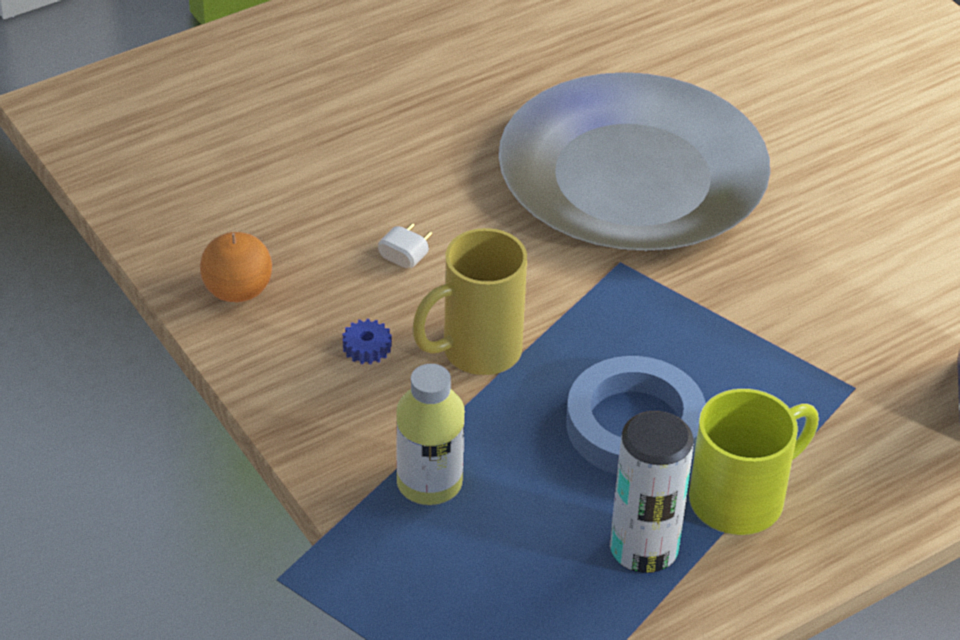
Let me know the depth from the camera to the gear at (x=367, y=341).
~1.84 m
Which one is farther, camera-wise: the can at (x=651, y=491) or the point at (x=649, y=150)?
the point at (x=649, y=150)
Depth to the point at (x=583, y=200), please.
~1.98 m
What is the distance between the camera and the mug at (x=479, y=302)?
~1.77 m
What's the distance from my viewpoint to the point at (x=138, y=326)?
~2.87 m
